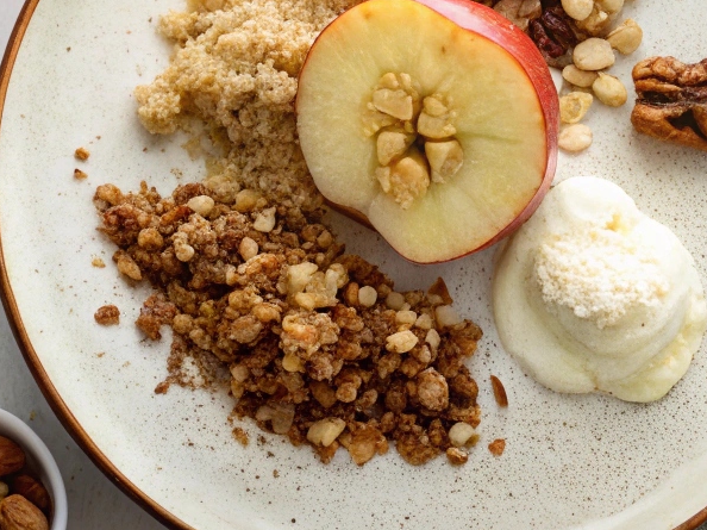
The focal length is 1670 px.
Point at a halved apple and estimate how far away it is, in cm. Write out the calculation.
Location: (427, 123)
Edges: (335, 18), (520, 223)
Size in pixels = √((520 - 335)² + (223 - 18)²) = 276 px
True size ≈ 7.5 cm
Depth = focal length · true size / size in pixels = 1670 · 7.5 / 276 = 45.4 cm
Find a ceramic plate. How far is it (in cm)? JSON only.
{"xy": [558, 441], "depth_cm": 47.6}
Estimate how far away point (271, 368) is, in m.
0.468
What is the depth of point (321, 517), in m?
0.475
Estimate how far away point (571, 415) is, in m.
0.476
